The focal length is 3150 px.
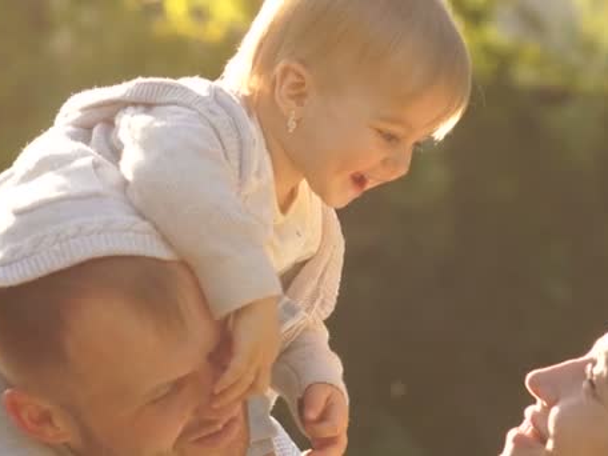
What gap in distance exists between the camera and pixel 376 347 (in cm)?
1431

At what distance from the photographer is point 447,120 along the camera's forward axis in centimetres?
612

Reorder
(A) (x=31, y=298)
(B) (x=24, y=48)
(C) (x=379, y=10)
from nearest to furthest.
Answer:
(A) (x=31, y=298)
(C) (x=379, y=10)
(B) (x=24, y=48)

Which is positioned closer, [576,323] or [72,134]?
[72,134]

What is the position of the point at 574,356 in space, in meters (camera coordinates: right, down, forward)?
(1.28, 0.61, 14.89)

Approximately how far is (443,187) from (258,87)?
834cm

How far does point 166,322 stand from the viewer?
16.6ft

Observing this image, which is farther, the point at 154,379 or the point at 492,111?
the point at 492,111

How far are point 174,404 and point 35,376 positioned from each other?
10.8 inches

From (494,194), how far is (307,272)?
8.45 metres

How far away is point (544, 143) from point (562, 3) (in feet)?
12.7

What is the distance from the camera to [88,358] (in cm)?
496

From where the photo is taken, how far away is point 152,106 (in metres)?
5.53

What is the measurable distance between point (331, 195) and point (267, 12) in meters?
0.38

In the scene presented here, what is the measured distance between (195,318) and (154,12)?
9008 millimetres

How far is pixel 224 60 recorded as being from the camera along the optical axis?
530 inches

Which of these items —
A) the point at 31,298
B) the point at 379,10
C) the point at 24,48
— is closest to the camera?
the point at 31,298

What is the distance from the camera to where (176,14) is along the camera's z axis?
545 inches

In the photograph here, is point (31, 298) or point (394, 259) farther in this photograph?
point (394, 259)

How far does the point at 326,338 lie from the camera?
633cm

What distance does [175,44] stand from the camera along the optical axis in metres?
13.4

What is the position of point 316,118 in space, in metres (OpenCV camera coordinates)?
(0.02, -0.21, 6.02)

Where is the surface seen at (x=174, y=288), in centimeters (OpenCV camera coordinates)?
(-21, 10, 509)
